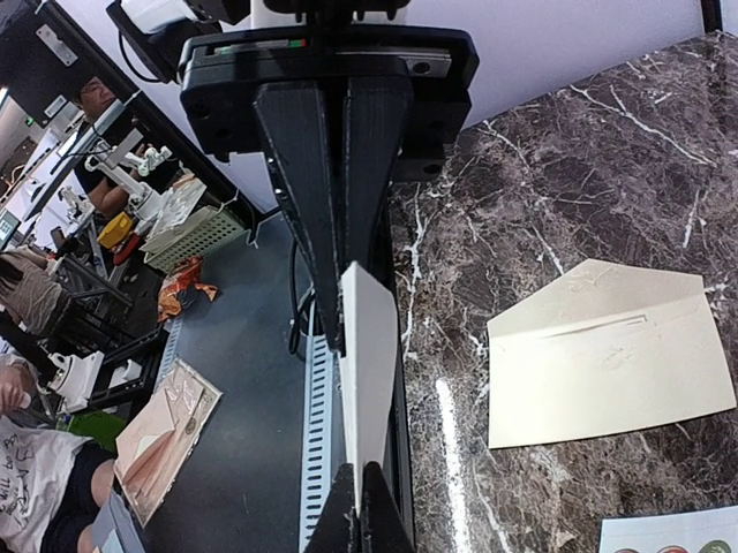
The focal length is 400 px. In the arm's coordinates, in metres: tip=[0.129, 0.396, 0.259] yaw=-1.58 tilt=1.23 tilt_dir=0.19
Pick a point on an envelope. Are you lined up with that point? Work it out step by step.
Envelope: pixel (611, 350)
Where the gripper would land if lowered straight down: (516, 525)
Gap right in the picture ≈ 0.112 m
Gap up in the picture ≈ 0.124 m
Picture right, in the arm's axes = (cos(yaw), sin(yaw)) = (cos(-1.58), sin(-1.58)) = (-0.009, -1.000)
Picture up, in the arm's axes = (-sin(yaw), cos(yaw)) = (1.000, -0.009)
Move = gap right · picture right + gap up · picture up = 0.112 · (-0.009, -1.000) + 0.124 · (1.000, -0.009) = (0.123, -0.113) m
New position = tip + move = (0.129, 0.396) + (0.123, -0.113) = (0.252, 0.283) m
Length of the move = √(0.123² + (-0.113)²) = 0.167 m
Lined up (within 0.02 m)? 0.167 ≥ 0.02, so no
